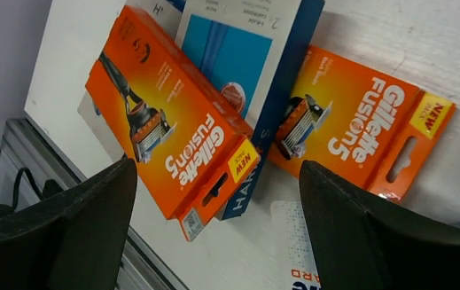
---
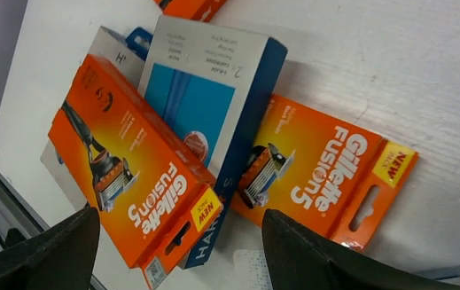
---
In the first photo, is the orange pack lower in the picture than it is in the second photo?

No

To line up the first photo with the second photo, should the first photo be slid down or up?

Down

